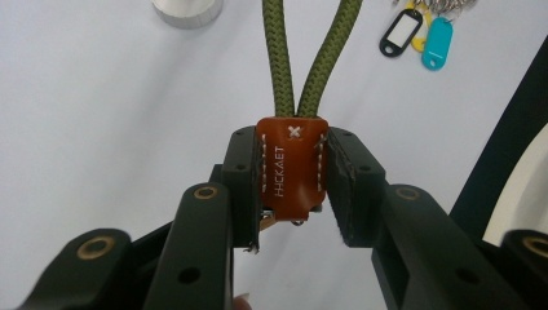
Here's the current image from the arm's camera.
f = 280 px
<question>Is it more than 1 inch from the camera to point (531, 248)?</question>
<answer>yes</answer>
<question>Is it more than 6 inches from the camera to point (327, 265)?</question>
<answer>yes</answer>
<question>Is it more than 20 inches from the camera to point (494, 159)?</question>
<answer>no</answer>
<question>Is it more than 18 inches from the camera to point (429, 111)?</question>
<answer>no</answer>
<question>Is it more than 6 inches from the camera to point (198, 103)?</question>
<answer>yes</answer>
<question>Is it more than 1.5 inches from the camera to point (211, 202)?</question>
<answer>yes</answer>
